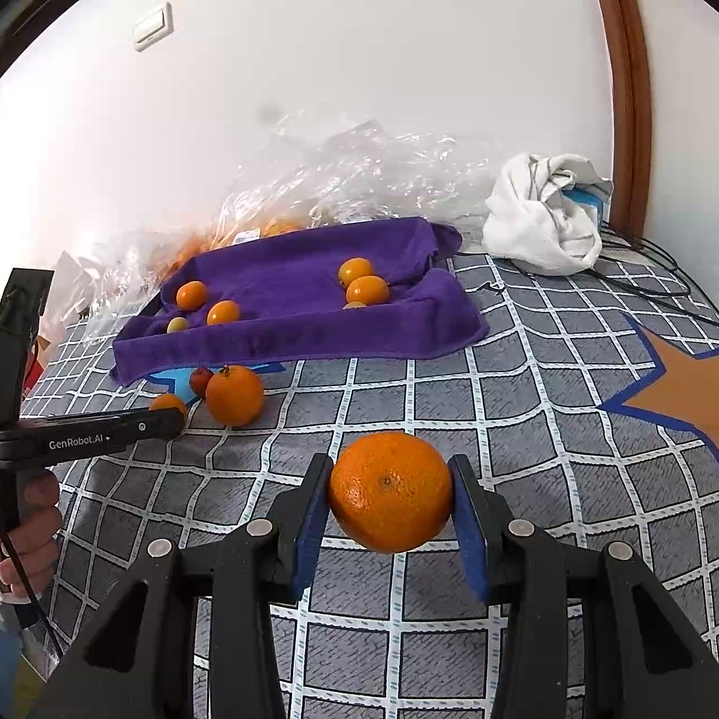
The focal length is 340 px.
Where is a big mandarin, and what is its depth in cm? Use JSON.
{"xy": [390, 488], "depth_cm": 9.4}
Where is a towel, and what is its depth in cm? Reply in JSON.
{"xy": [283, 283], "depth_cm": 36.3}
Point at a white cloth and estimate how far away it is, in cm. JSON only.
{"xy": [535, 225], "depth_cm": 28.3}
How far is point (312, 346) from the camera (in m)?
0.255
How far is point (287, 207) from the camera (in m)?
0.472
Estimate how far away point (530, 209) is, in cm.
28.8
